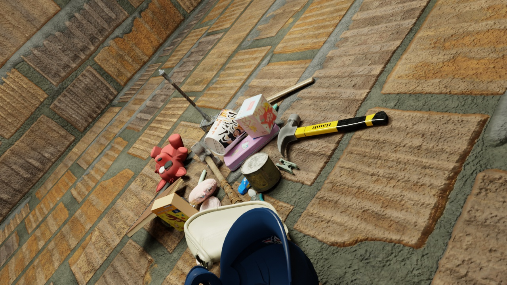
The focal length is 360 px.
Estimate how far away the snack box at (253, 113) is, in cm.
115.0
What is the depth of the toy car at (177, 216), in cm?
120.0
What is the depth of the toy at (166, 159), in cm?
139.6
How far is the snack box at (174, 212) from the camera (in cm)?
110.9
